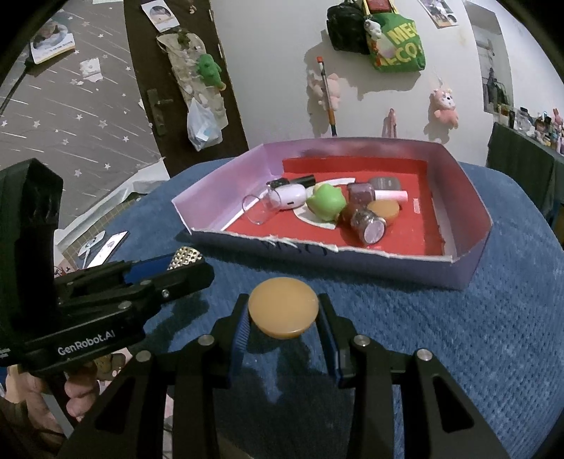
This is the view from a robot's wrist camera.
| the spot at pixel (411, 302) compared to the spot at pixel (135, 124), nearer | The spot at pixel (411, 302) |
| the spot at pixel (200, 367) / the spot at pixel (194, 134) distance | 1.16 m |
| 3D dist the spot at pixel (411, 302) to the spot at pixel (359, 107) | 1.36 m |
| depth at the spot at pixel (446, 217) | 0.20 m |
